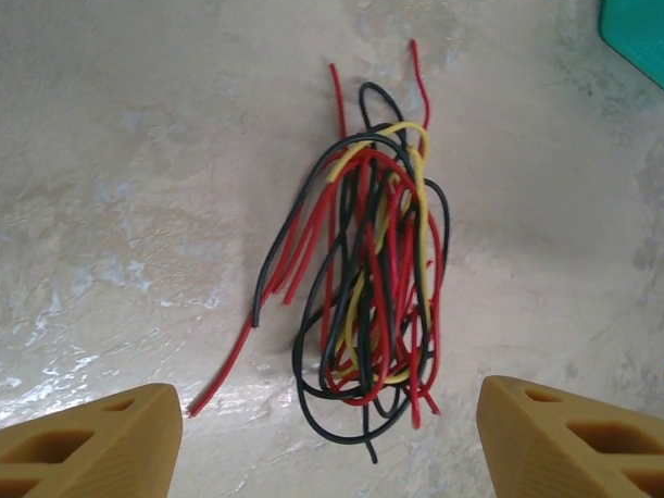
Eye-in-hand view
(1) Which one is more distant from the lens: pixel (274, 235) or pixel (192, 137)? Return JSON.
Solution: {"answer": "pixel (274, 235)"}
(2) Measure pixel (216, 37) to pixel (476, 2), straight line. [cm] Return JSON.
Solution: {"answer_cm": 18.7}
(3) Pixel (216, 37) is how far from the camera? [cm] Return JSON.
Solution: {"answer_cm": 18.4}
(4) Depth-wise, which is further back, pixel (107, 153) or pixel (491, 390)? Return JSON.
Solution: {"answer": "pixel (107, 153)"}
